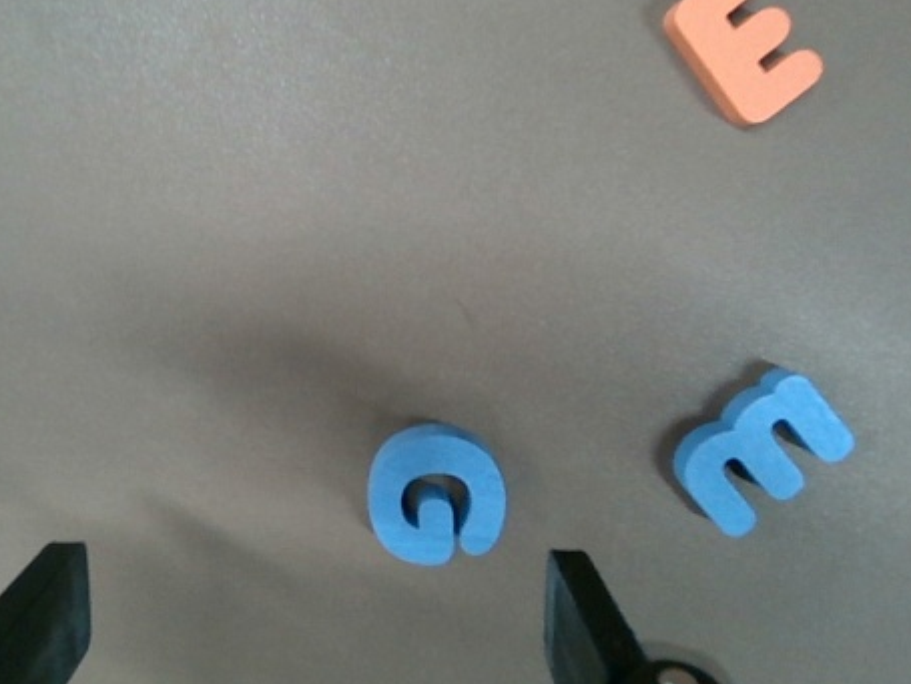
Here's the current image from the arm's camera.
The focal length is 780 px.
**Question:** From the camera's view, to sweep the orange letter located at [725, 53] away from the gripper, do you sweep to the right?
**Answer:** yes

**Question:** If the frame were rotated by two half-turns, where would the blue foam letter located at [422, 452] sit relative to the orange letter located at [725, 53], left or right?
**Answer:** left

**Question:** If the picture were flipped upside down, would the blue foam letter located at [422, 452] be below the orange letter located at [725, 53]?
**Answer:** no

